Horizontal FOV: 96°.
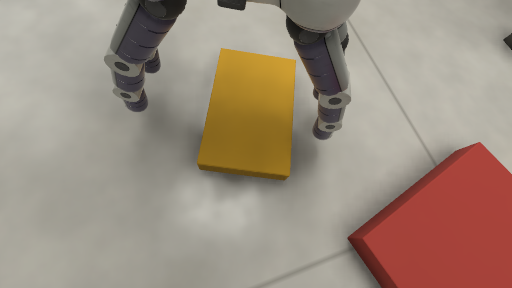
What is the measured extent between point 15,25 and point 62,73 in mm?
128

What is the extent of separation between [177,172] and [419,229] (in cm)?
31.1

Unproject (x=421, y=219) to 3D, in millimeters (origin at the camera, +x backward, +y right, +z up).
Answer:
(-280, 202, -92)

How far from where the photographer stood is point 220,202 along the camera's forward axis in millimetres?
302

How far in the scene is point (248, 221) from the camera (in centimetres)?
29.7

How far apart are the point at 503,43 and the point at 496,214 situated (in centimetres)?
40.3

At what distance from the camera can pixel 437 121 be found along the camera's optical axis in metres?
0.39

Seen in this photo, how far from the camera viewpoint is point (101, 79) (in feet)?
1.15

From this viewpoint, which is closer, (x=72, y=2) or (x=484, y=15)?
(x=72, y=2)

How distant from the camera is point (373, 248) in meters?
0.26

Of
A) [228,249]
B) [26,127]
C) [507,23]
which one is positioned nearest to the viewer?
[228,249]

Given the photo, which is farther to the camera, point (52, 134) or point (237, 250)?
point (52, 134)

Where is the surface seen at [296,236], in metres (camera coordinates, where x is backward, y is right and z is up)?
(-0.297, 0.052, -0.119)

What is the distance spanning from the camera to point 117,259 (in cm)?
26.7

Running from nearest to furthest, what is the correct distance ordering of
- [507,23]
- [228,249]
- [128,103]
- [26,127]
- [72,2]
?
[128,103] < [228,249] < [26,127] < [72,2] < [507,23]

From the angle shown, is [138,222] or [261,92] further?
[261,92]

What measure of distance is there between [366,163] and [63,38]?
51.5cm

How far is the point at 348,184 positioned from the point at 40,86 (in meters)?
0.47

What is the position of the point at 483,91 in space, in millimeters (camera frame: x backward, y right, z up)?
(-420, 416, 96)

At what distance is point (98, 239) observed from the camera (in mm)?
273

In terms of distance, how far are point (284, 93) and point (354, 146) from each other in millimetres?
135

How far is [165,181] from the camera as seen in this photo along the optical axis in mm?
305

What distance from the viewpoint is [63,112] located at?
1.065 ft
